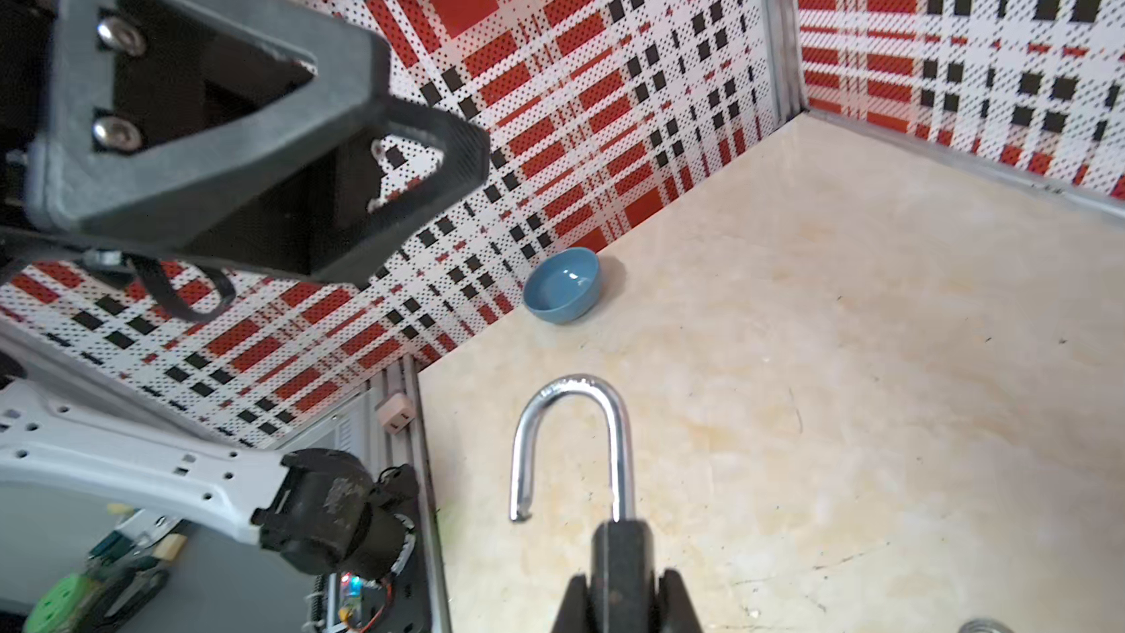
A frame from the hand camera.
The blue bowl at <562, 286> is the target; the vertical direction the steel shackle at <620, 460> needs to travel in the image is up.
Pushing the black padlock at <621, 625> to the blue bowl at <562, 286> moves it, in depth from the camera, farther
Vertical direction of the black padlock at <621, 625> from the steel shackle at <620, 460> in the frame: down
